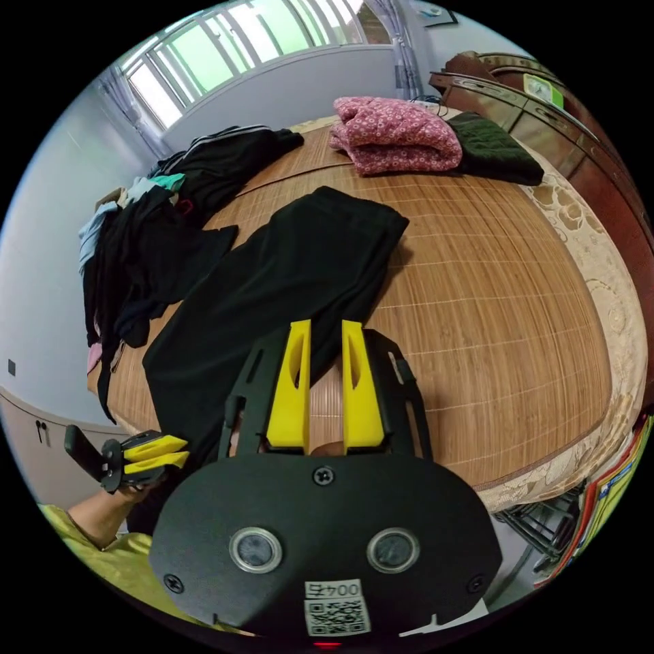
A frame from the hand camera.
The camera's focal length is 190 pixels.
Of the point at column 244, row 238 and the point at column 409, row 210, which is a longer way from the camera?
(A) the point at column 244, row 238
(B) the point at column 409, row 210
(A) the point at column 244, row 238
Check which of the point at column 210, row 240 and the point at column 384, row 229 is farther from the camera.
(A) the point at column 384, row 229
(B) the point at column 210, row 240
(B) the point at column 210, row 240
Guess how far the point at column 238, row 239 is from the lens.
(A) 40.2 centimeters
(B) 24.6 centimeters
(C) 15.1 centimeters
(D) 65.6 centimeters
(A) 40.2 centimeters
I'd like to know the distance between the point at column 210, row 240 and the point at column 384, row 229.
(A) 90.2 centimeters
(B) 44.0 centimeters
(B) 44.0 centimeters
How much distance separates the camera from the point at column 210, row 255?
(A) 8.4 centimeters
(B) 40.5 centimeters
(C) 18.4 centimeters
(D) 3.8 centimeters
(B) 40.5 centimeters
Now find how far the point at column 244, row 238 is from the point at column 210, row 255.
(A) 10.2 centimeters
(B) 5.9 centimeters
(A) 10.2 centimeters
